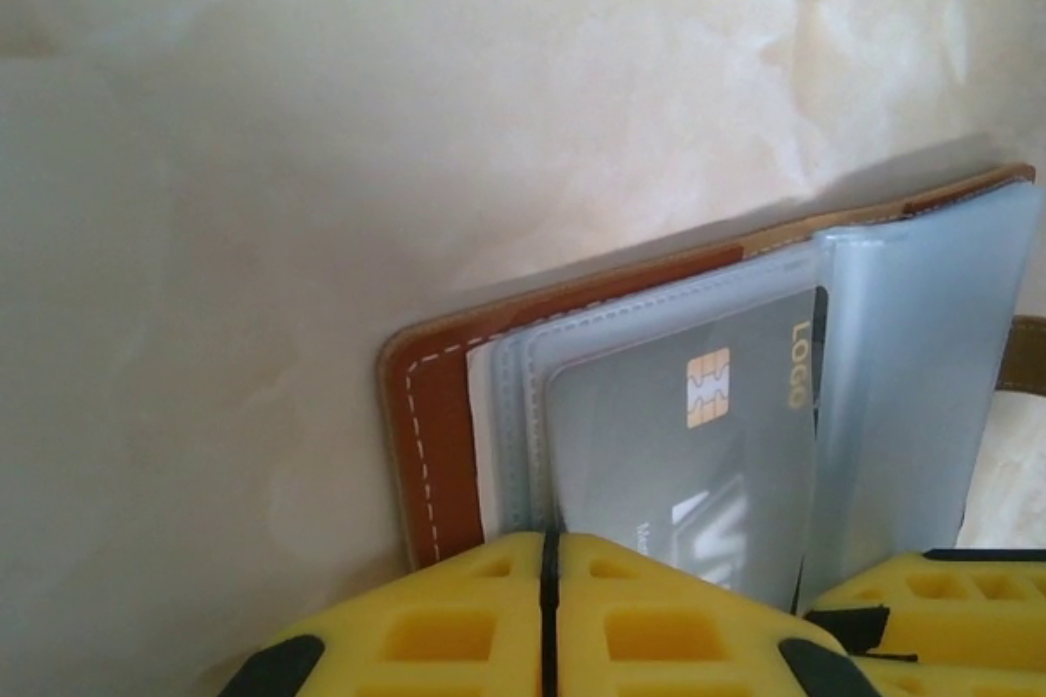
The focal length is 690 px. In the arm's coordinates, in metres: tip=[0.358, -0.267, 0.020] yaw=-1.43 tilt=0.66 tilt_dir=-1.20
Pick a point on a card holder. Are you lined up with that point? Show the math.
Card holder: at (423, 451)
Where the gripper would land if lowered vertically: (521, 541)
Offset right in the picture ~ -0.016 m
Offset up in the picture ~ 0.021 m
Picture right, in the arm's axes = (cos(yaw), sin(yaw)) = (cos(-1.43), sin(-1.43)) = (0.140, -0.990)
Picture up, in the arm's axes = (-sin(yaw), cos(yaw)) = (0.990, 0.140)
Move = offset right * picture right + offset up * picture up = -0.016 * (0.140, -0.990) + 0.021 * (0.990, 0.140) = (0.019, 0.019) m
New position = tip + move = (0.358, -0.267) + (0.019, 0.019) = (0.377, -0.248) m
Distance to move = sqrt(0.019**2 + 0.019**2) = 0.027 m
Lined up (within 0.02 m)? 0.027 >= 0.02, so no
